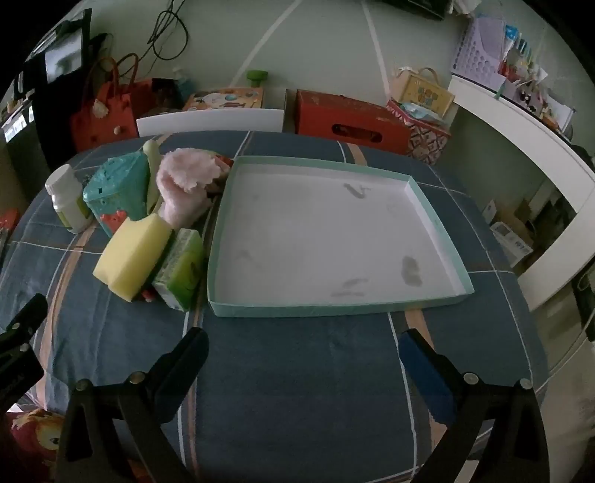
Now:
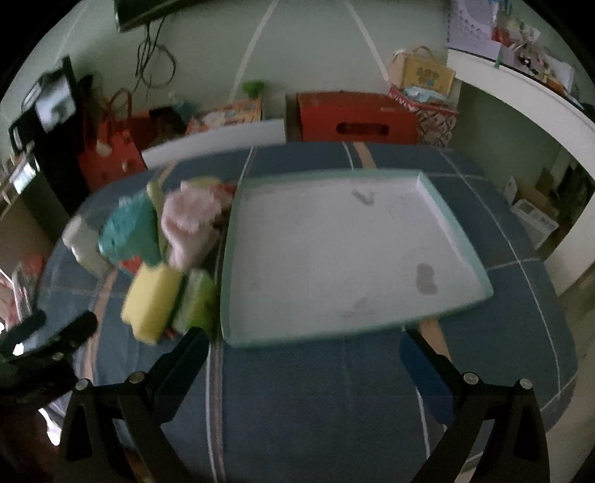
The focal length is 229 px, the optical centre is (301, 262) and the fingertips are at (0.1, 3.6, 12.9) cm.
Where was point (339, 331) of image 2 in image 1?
[328, 307]
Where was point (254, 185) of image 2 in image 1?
[251, 163]
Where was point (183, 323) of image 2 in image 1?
[166, 279]
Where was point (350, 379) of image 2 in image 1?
[337, 358]
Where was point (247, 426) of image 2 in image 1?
[225, 405]
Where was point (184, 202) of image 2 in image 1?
[183, 161]
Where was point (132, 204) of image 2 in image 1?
[127, 157]
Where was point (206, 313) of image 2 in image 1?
[191, 275]
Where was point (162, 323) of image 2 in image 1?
[142, 278]
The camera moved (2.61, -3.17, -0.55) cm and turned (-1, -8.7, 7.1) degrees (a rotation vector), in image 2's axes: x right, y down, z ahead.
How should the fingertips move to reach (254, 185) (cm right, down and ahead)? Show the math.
Match in image 1: (251, 163)
Lens distortion: too large to triangulate
Depth: about 32.4 cm
Right of the camera: about -6.9 cm
Down from the camera: about -11.4 cm
From the fingertips = (right, down, depth) - fingertips = (-6.9, -11.4, 32.4) - (0.1, 3.6, 12.9) = (-7.0, -15.0, 19.5) cm
Between the fingers? no
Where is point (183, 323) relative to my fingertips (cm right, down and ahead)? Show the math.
Match in image 1: (166, 279)
Lens distortion: too large to triangulate
Depth: about 18.0 cm
Right of the camera: about -10.6 cm
Down from the camera: about 5.5 cm
From the fingertips = (right, down, depth) - fingertips = (-10.6, 5.5, 18.0) - (0.1, 3.6, 12.9) = (-10.7, 1.9, 5.1) cm
Between the fingers? no
